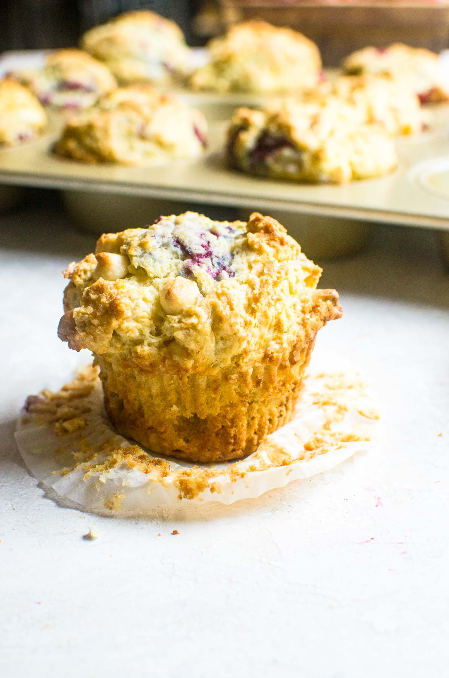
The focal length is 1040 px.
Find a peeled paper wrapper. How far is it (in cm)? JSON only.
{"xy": [167, 483], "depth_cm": 31.6}
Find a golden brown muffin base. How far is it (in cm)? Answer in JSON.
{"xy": [203, 406], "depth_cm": 32.4}
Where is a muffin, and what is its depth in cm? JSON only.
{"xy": [199, 330], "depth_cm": 30.8}
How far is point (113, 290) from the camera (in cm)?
31.5
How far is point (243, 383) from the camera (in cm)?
32.2
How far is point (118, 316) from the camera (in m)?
0.309
